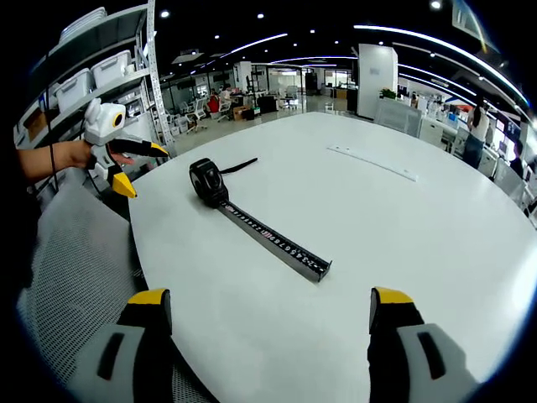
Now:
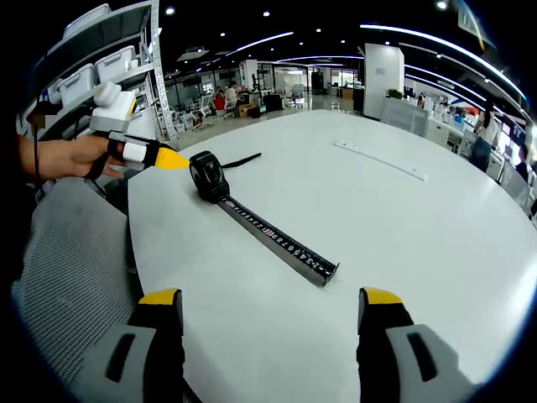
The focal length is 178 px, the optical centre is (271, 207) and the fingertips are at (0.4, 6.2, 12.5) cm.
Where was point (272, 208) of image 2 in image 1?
[269, 212]
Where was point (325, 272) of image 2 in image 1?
[319, 269]
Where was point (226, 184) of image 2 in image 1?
[225, 189]
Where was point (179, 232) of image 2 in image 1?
[181, 236]
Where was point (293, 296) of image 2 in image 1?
[291, 292]
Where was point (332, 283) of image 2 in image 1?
[326, 279]
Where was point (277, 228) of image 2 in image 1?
[274, 230]
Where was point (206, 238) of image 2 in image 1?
[208, 242]
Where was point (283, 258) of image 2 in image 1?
[281, 258]
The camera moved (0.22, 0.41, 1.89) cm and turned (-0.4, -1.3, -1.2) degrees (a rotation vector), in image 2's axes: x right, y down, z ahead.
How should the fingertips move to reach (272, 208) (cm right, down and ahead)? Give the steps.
Match in image 1: (269, 212)
Lens distortion: small
With the camera's turn undone = (269, 212) rotated by (0.4, 1.3, 1.2) degrees = (273, 211)
Shift in y = 211 - 208 = 3 px, too small to triangulate
Depth by eye: about 29.4 cm
Right of the camera = (x - centre x) * depth / focal length = (272 - 271) * 29.4 / 178 = 0.2 cm
Down from the camera = (y - centre y) * depth / focal length = (208 - 207) * 29.4 / 178 = 0.2 cm
From the fingertips = (right, down, depth) - fingertips = (0.2, 0.2, 29.4) - (0.4, 6.2, 12.5) = (-0.2, -6.0, 16.9) cm
Between the fingers? no
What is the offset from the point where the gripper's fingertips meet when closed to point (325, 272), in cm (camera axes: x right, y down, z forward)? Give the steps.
Match in image 1: (319, 269)
Lens distortion: small
With the camera's turn undone = (319, 269) rotated by (0.4, 1.3, 1.2) degrees = (322, 269)
Shift in x = 322 - 325 = -3 px, too small to triangulate
Depth by eye: about 18.0 cm
Right of the camera: about 5.9 cm
Down from the camera: about 7.2 cm
From the fingertips = (right, down, depth) - fingertips = (5.9, 7.2, 18.0) - (0.4, 6.2, 12.5) = (5.5, 1.0, 5.5) cm
Between the fingers? no
